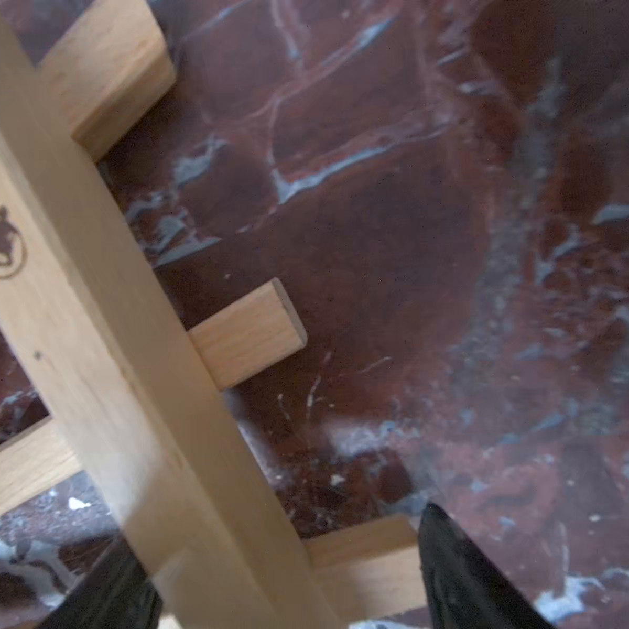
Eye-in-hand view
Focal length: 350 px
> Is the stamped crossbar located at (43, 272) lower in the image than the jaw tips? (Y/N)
N
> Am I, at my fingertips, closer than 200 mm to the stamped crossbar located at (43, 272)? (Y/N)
Y
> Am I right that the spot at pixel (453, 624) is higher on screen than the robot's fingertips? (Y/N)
N
